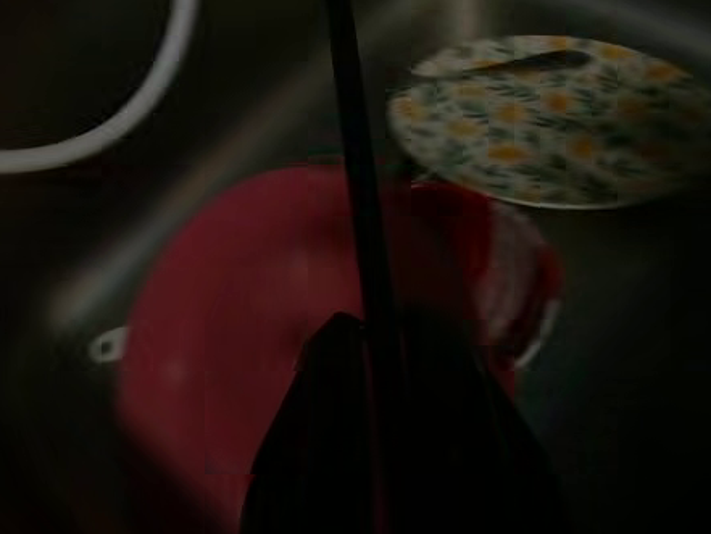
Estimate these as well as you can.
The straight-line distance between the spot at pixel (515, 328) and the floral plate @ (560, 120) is 14 centimetres.
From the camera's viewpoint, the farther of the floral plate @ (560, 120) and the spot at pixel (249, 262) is the floral plate @ (560, 120).
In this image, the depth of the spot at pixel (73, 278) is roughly 36 centimetres.
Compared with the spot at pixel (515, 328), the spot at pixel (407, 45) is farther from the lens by 13 centimetres.
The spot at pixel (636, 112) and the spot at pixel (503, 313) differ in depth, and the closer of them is the spot at pixel (503, 313).
